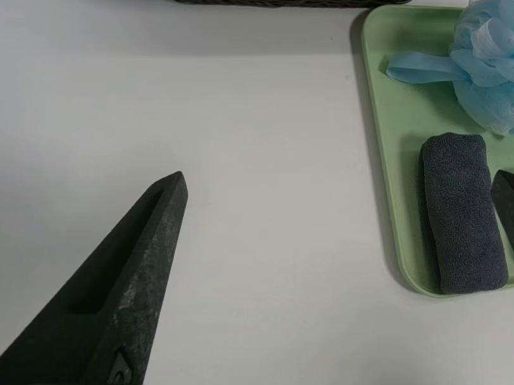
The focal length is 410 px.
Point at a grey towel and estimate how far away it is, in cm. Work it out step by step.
Location: (464, 229)
Edge pixels: (448, 133), (476, 291)
Size in the image = √((476 - 448)² + (291 - 133)²) = 160 px
True size ≈ 12.5 cm
Distance from the camera = focal length × true size / size in the image = 410 × 12.5 / 160 = 32.0 cm
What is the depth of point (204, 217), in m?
0.314
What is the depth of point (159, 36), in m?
0.339
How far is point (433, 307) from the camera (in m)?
0.337
